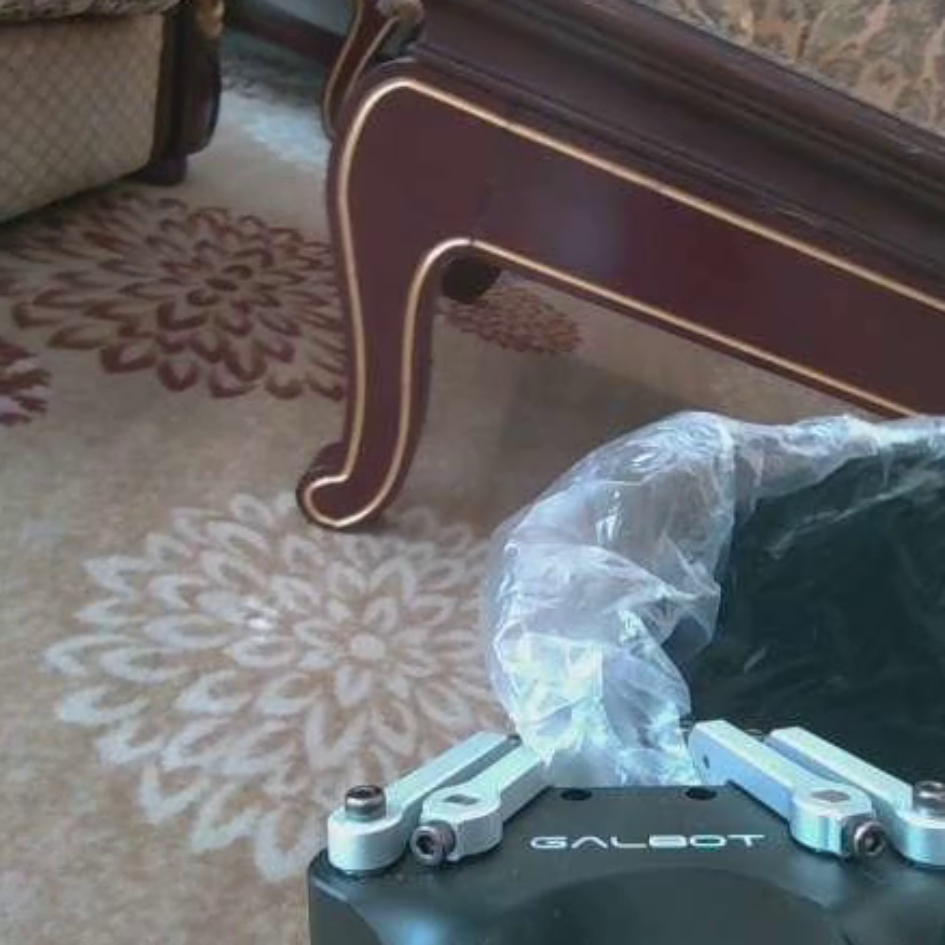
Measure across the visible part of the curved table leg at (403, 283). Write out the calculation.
Physical span ≈ 35.7 cm
Endpoints: (381, 511), (422, 101)
Span in the image = sqrt((422 - 381)^2 + (511 - 101)^2) = 412 px
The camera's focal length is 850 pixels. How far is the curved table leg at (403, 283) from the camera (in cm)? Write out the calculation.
Distance = focal length * physical span / span in the image = 850 * 35.7 / 412 = 73.7 cm
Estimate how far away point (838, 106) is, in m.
0.573
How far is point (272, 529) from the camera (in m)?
0.788
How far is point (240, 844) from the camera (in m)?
0.539
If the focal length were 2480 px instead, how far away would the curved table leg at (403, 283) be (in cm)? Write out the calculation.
Distance = focal length * physical span / span in the image = 2480 * 35.7 / 412 = 214.9 cm
